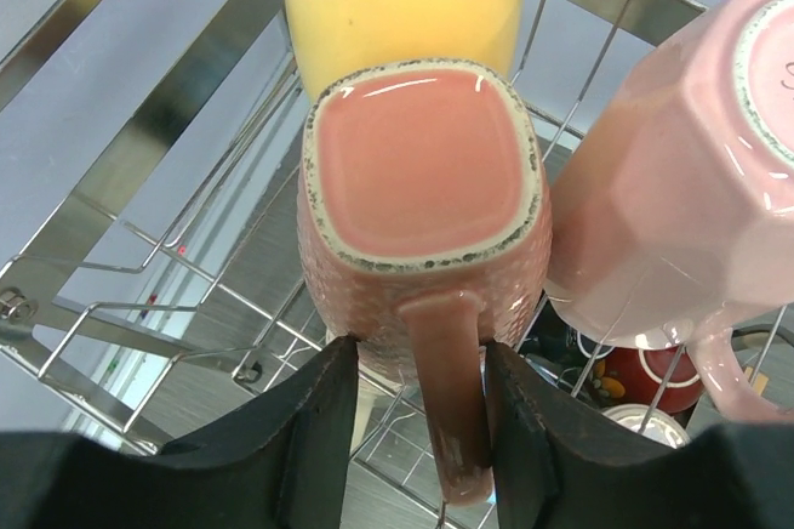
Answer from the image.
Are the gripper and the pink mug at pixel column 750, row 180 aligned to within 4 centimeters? No.
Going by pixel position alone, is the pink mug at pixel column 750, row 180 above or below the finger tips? Above.
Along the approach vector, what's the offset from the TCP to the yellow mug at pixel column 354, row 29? 5.4 centimeters.
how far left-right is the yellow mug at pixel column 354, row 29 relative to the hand 1.6 centimeters to the left.
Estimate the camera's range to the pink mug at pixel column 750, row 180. 10.4 centimeters.
